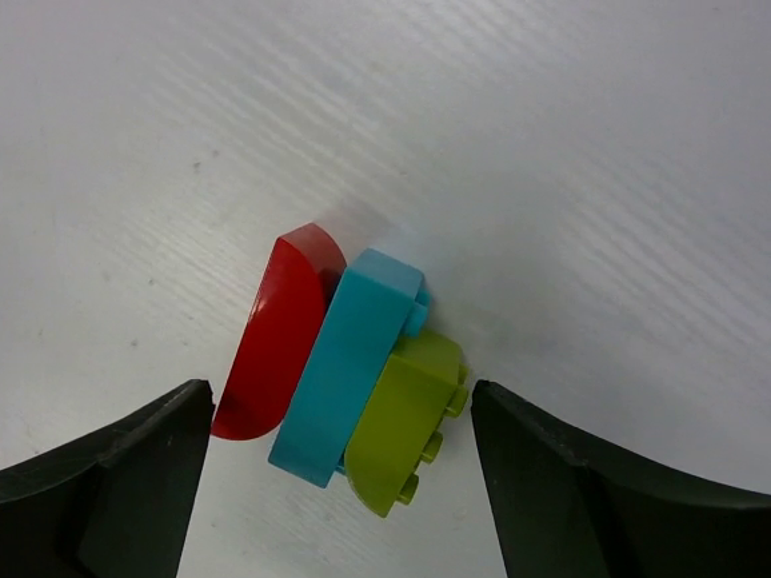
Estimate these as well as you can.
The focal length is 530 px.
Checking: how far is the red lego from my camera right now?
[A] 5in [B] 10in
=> [A] 5in
